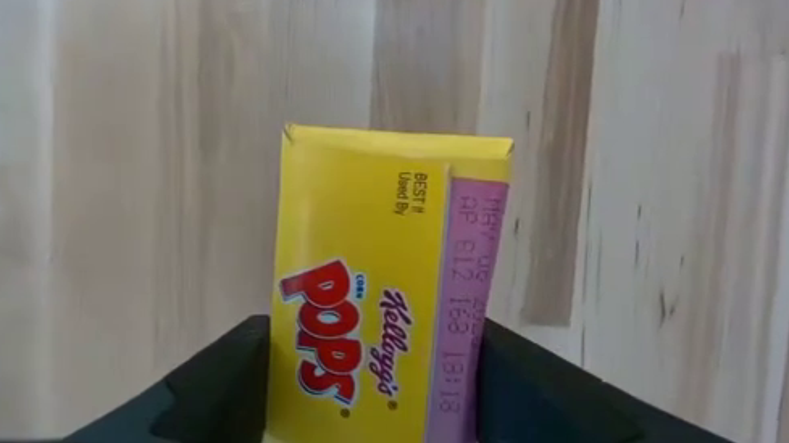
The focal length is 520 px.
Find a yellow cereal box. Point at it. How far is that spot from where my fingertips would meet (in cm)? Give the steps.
Where the fingertips would meet: pixel (373, 342), depth ~ 11.0 cm
Yellow cereal box: pixel (394, 197), depth ~ 9.0 cm
Forward = object depth - fingertip depth = 9.0 - 11.0 = -2.0 cm
Right of the fingertips ~ 0.2 cm
Down from the fingertips ~ -2.8 cm
Distance = sqrt(forward**2 + right**2 + down**2) = sqrt((-2.0)**2 + 0.2**2 + (-2.8)**2) = 3.4 cm
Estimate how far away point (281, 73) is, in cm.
21.6
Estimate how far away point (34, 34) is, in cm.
22.0
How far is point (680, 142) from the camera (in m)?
0.209
